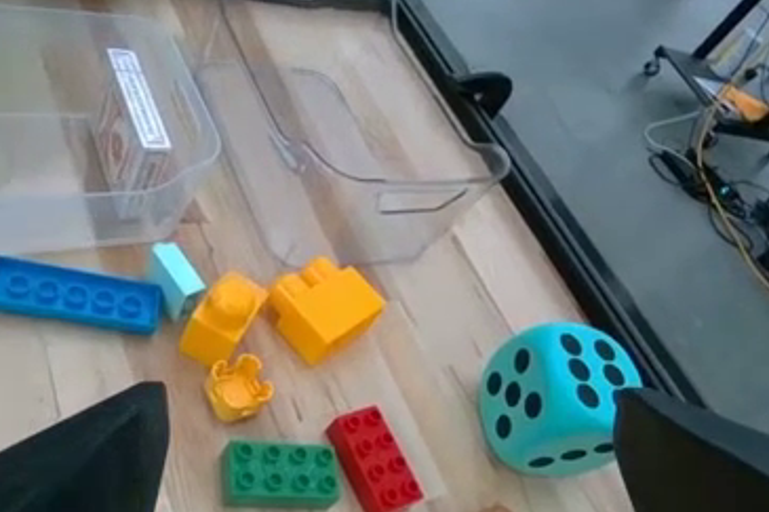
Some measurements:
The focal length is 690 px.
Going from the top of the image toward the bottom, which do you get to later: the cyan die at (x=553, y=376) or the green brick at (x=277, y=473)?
the green brick
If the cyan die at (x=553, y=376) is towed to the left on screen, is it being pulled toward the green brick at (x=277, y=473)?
yes
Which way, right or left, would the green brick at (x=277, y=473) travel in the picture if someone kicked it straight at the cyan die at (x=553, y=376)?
right
